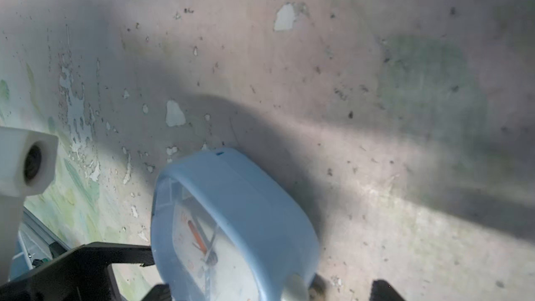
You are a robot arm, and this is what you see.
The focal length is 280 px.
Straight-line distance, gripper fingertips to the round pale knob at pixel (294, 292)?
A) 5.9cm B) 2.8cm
B) 2.8cm
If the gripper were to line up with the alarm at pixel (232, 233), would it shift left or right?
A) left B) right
A) left
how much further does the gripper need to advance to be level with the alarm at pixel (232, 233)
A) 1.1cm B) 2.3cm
B) 2.3cm
